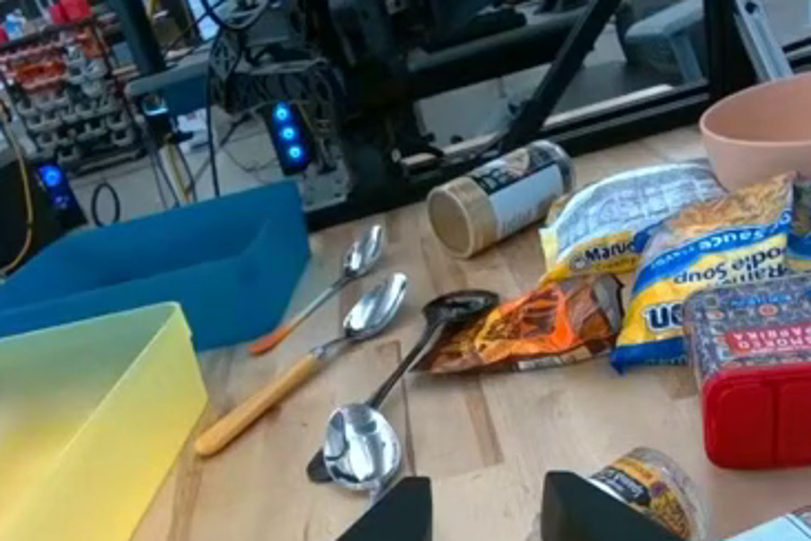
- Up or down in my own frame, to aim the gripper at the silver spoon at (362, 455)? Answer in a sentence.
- To aim directly at the silver spoon at (362, 455), the end effector must shift, in its own frame, down.
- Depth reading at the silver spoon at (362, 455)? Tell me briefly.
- Close to 358 mm.
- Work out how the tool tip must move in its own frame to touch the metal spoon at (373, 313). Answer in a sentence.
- In the gripper frame, the offset from the fingertips to the metal spoon at (373, 313) is 44 mm to the left, 73 mm down and 386 mm forward.
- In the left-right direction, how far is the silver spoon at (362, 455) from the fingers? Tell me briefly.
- Close to 40 mm to the left.
